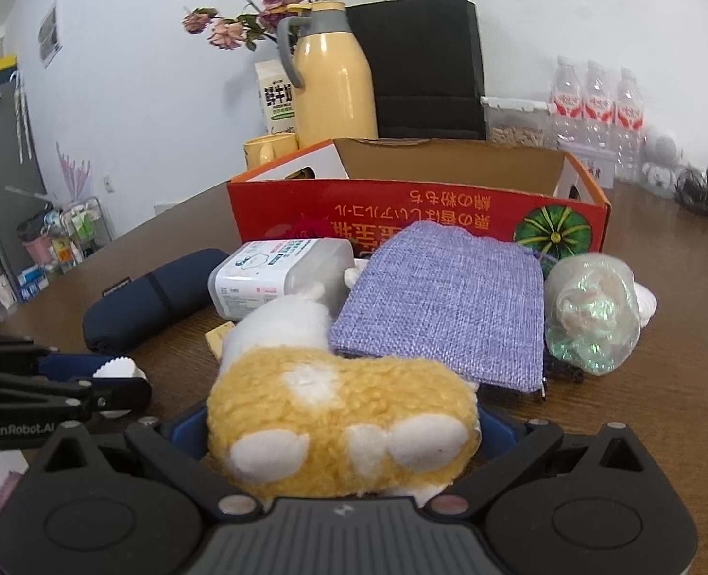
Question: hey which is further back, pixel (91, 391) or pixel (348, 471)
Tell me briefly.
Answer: My answer is pixel (91, 391).

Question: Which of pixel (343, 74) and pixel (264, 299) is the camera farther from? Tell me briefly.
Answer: That would be pixel (343, 74).

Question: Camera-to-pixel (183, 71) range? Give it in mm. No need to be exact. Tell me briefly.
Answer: About 891 mm from the camera.

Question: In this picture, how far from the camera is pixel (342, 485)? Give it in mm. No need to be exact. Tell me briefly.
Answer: 91 mm, roughly.

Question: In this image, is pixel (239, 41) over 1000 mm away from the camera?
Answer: No

